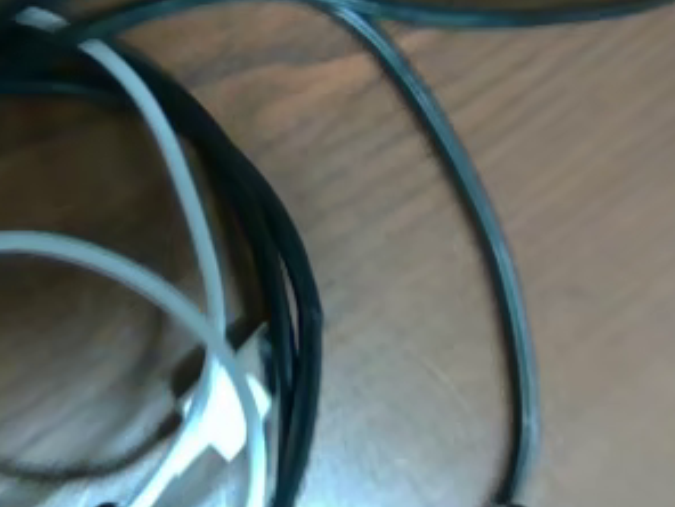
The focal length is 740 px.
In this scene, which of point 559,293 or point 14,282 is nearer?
point 14,282

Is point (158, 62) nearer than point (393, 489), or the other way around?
point (158, 62)

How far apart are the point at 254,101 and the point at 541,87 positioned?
6.6cm

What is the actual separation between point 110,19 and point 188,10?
0.014 m

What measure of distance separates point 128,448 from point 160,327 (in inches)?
0.92

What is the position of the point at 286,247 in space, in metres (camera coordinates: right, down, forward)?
(-0.010, -0.001, 0.142)

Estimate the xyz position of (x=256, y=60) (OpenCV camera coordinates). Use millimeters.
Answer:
(-16, -37, 143)

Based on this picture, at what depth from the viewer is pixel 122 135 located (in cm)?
13.4

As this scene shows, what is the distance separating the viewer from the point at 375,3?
15.0 centimetres

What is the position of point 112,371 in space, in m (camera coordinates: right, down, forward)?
(-0.042, 0.022, 0.135)

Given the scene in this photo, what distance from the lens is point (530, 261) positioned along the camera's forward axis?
0.167m

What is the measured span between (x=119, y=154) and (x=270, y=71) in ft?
0.108

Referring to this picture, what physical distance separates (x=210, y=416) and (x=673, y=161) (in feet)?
0.411

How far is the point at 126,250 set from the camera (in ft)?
0.443

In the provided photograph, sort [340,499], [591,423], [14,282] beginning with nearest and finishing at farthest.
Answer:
[14,282], [340,499], [591,423]

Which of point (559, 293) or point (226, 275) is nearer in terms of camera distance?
point (226, 275)

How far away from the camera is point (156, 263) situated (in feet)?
0.450

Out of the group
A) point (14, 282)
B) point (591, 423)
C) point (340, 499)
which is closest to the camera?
point (14, 282)

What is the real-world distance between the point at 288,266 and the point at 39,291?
0.150 feet

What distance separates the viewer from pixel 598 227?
0.174 metres

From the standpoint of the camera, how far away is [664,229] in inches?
7.12

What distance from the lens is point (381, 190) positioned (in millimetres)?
153

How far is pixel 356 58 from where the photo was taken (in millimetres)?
151
